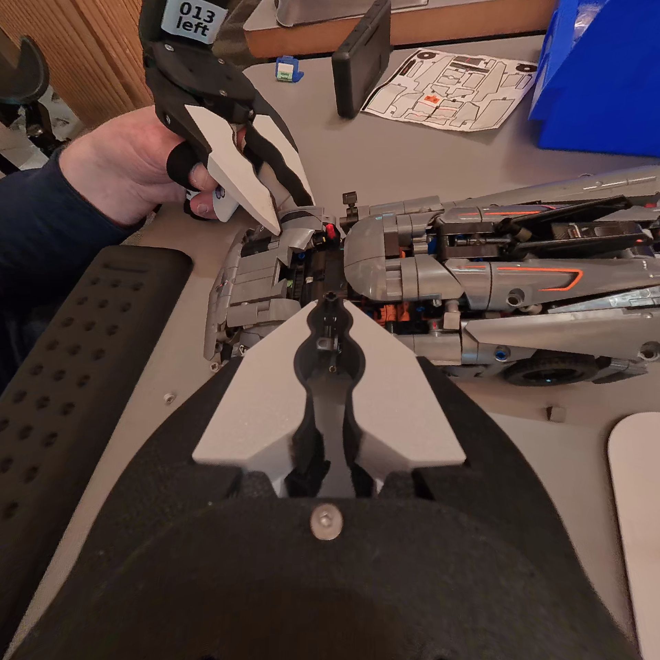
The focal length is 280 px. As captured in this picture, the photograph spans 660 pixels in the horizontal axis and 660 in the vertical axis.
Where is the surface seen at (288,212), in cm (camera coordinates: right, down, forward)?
(-3.2, -8.9, 21.0)

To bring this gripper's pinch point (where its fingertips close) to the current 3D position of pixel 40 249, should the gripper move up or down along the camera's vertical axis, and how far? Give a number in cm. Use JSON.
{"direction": "up", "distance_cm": 6.7}

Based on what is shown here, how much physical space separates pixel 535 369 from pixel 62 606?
185 mm

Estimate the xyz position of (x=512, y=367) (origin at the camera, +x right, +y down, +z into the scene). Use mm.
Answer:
(104, 21, 157)

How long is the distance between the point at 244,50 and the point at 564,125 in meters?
2.949

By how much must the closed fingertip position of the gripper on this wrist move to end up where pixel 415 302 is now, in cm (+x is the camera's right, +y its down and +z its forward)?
(4.8, -0.1, 0.3)

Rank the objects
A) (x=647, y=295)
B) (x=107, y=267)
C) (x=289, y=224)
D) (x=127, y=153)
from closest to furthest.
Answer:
(x=647, y=295)
(x=289, y=224)
(x=127, y=153)
(x=107, y=267)

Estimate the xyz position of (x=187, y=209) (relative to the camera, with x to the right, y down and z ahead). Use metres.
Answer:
(-0.147, -0.124, 0.285)

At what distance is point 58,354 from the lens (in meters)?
0.226

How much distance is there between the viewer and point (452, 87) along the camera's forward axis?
32.6 cm

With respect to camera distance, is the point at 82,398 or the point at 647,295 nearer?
the point at 647,295

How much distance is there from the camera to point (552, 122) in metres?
0.241

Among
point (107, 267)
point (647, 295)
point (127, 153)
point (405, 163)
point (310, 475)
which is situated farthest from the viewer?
point (405, 163)

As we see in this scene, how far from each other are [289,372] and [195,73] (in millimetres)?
243

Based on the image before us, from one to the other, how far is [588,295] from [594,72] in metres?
0.200

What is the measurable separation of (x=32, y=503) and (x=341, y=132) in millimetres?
427

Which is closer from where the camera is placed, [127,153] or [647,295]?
[647,295]

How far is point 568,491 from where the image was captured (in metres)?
0.155

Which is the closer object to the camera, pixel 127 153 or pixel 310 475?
pixel 310 475

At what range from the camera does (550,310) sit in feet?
0.439

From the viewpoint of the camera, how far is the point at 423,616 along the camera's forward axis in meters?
0.039

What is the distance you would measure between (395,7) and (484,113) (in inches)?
8.44

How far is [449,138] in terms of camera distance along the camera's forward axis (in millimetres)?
292

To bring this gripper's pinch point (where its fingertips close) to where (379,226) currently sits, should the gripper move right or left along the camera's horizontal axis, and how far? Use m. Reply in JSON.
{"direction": "right", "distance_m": 0.028}

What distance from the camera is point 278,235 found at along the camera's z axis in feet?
0.650

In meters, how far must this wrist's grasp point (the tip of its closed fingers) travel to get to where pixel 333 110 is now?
0.325

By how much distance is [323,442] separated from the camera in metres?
0.186
